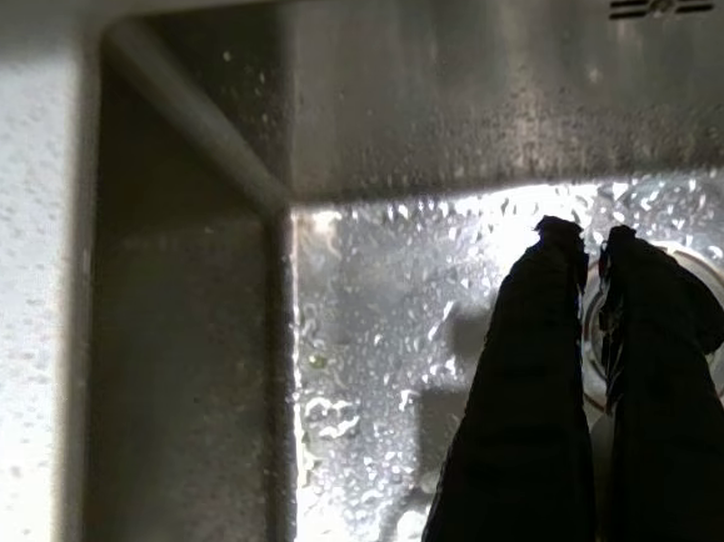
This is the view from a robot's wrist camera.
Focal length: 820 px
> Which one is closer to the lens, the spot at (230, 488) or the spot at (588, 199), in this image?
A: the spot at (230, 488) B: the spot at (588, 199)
A
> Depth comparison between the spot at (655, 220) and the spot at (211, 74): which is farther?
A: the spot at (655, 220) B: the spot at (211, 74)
A
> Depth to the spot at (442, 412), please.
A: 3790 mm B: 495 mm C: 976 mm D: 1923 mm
B
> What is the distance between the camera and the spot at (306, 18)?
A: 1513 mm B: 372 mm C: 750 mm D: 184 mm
B
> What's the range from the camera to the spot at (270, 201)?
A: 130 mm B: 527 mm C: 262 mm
B
